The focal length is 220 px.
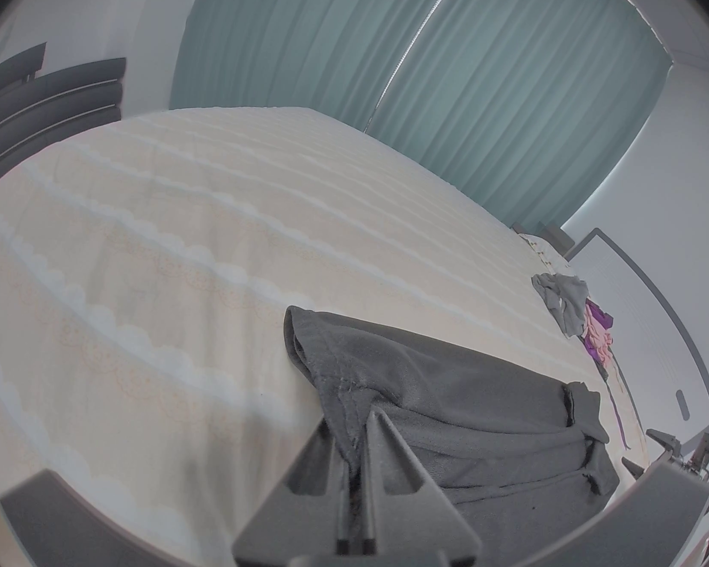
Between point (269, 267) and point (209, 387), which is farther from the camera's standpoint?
point (269, 267)

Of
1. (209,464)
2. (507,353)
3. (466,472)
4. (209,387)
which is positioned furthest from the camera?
(507,353)

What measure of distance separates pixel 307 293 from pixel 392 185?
0.41 meters

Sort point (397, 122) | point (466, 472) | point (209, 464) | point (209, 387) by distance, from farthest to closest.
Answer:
point (397, 122) → point (466, 472) → point (209, 387) → point (209, 464)

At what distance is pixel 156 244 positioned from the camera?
133 mm

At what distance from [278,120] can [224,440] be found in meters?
0.75

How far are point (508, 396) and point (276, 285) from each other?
25.1cm

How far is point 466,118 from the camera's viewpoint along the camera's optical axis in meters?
1.13

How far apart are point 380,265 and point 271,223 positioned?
0.12 metres

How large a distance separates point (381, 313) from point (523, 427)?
0.665ft

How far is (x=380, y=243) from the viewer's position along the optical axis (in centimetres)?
27.7

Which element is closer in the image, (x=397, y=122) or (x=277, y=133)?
(x=277, y=133)

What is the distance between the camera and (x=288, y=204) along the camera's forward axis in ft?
0.80

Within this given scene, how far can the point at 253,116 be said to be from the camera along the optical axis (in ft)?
1.61

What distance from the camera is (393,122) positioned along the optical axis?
1.24 meters

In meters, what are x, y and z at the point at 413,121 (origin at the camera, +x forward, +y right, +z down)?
(1.210, 0.368, -1.032)

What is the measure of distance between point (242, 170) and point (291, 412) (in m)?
0.29

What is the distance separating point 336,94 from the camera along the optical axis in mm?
1167

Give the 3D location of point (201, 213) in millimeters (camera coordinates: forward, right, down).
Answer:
(174, -139, -65)

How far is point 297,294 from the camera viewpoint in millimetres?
168

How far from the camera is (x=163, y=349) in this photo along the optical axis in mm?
97

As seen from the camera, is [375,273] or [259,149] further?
[259,149]

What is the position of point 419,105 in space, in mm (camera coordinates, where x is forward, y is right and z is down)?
(1138, 401, -1109)
